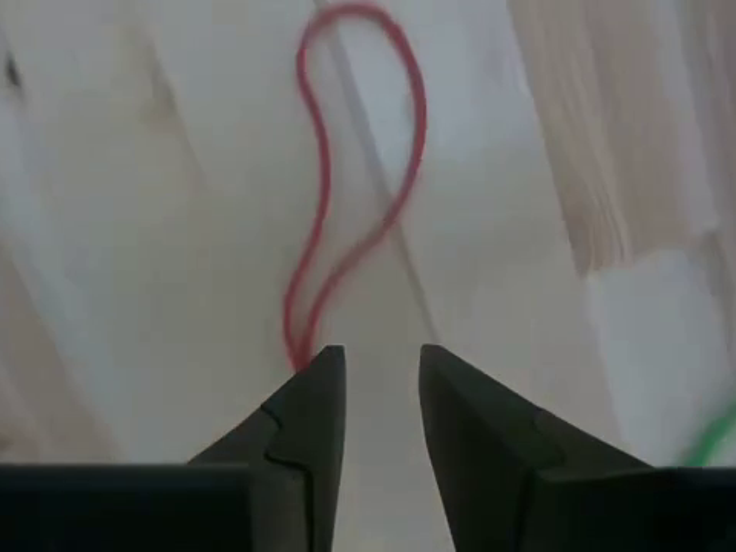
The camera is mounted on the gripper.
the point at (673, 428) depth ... 15.7 cm.
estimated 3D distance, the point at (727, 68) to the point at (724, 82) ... 0.4 cm.
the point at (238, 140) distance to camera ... 12.4 cm.
